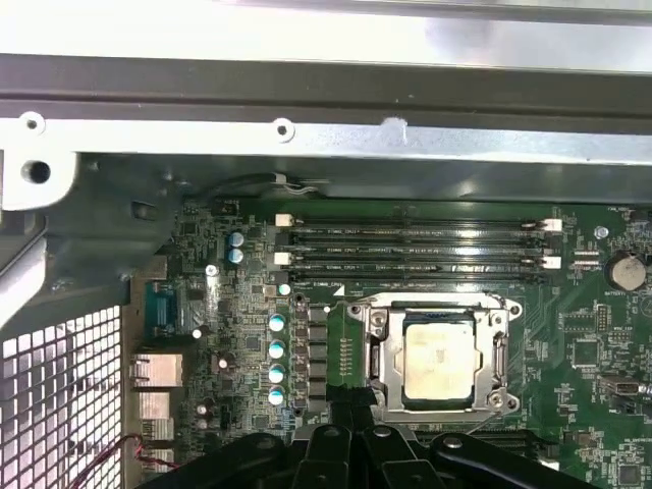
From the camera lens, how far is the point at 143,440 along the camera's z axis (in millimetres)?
217

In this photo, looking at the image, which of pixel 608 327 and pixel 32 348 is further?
pixel 608 327

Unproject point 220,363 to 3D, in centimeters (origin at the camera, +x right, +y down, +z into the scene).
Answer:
(-5.8, 6.3, 22.1)

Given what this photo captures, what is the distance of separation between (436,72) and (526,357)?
0.211 meters

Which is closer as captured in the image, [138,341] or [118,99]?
[118,99]

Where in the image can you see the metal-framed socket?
(377, 357)

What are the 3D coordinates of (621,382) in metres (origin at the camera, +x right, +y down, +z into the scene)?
(0.170, 0.077, 0.229)

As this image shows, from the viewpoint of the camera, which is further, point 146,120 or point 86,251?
point 86,251

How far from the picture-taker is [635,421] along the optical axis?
244 millimetres

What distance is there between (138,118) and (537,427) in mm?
267

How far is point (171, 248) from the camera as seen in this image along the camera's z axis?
0.758 feet

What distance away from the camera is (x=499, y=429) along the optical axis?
240 millimetres

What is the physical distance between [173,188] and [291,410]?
0.142 metres

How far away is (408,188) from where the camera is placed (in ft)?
0.678

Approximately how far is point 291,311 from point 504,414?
0.142 m

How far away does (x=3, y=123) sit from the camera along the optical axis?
8.1 cm

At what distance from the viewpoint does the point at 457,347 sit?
230 mm

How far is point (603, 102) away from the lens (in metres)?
0.084
